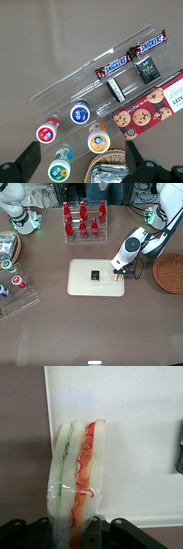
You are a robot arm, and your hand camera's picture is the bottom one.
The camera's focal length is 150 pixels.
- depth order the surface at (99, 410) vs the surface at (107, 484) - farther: the surface at (107, 484)
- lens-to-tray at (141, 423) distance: 19.2 centimetres
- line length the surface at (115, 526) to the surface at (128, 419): 13.5 centimetres
